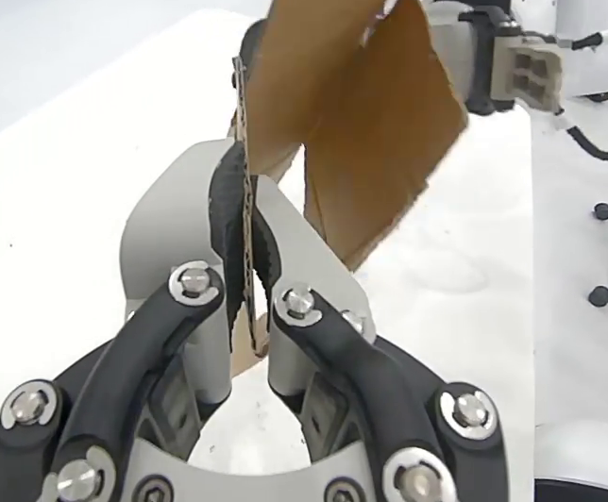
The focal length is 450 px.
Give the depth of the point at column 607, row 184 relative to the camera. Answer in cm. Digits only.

190.4

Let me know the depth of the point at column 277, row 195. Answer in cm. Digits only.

12.7

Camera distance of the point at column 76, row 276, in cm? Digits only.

37.5

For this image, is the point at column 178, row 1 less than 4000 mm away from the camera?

Yes.

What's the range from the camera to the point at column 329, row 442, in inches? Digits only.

3.4

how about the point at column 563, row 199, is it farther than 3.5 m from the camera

No.

